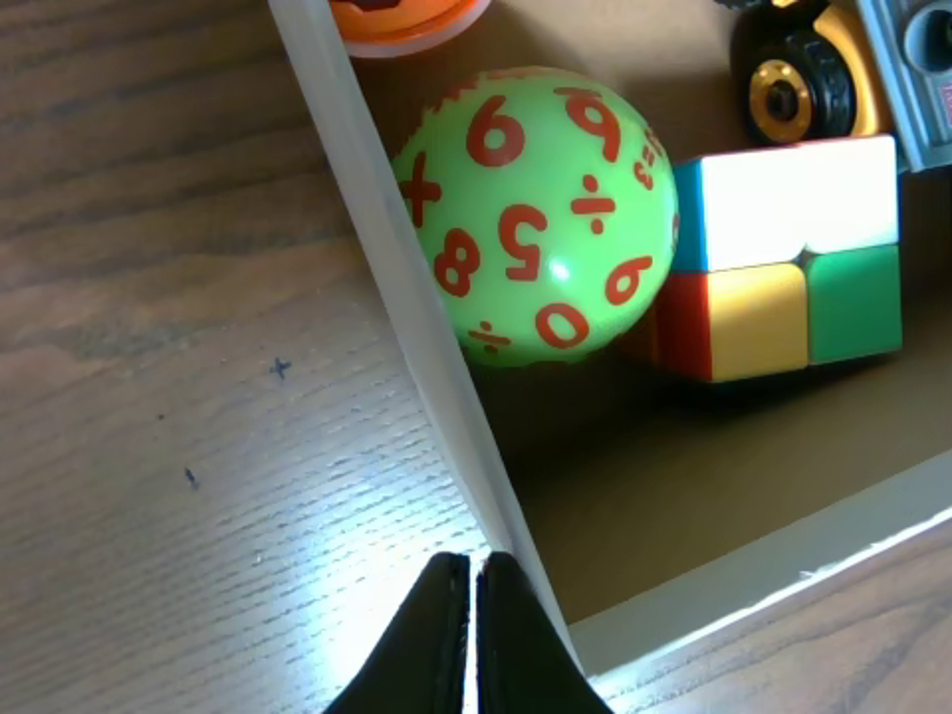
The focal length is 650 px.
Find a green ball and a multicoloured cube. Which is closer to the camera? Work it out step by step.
Green ball: pixel (530, 167), depth ≈ 11.9 cm
Multicoloured cube: pixel (778, 300), depth ≈ 14.3 cm
Depths: 11.9 < 14.3
Answer: green ball
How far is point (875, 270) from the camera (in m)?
0.145
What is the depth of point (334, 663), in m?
0.189
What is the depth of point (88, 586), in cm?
17.3
